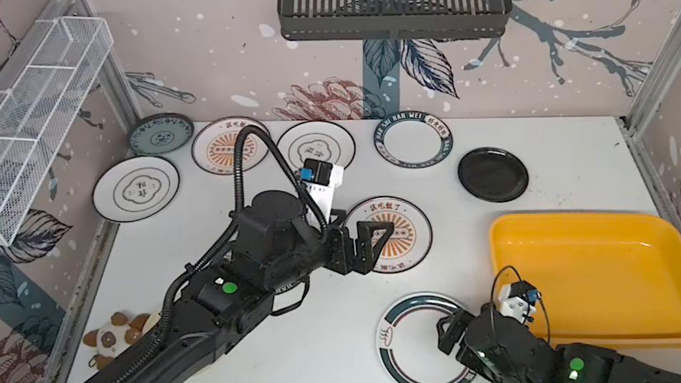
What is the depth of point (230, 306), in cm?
55.0
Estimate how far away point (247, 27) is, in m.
1.074
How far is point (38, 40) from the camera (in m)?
0.864
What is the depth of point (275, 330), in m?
0.913
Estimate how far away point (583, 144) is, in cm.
118.6
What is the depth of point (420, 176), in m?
1.137
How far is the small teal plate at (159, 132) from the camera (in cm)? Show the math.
Real size ≈ 14.6 cm
Endpoints: (128, 144), (190, 121)
Apparent size = √((190 − 128)² + (144 − 121)²) = 66 px
Focal length ≈ 520 px
Distance = focal length × real size ÷ apparent size = 520 × 14.6 ÷ 66 = 115.0 cm
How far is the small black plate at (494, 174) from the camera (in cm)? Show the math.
Real size ≈ 14.9 cm
Endpoints: (462, 158), (526, 190)
Apparent size = √((526 − 462)² + (190 − 158)²) = 72 px
Distance = focal length × real size ÷ apparent size = 520 × 14.9 ÷ 72 = 107.6 cm
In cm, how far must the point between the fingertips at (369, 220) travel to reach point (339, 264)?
10.7
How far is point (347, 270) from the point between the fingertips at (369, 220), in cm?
11.3
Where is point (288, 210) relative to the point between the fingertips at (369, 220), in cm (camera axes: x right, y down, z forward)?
-9.5, -2.8, -17.2
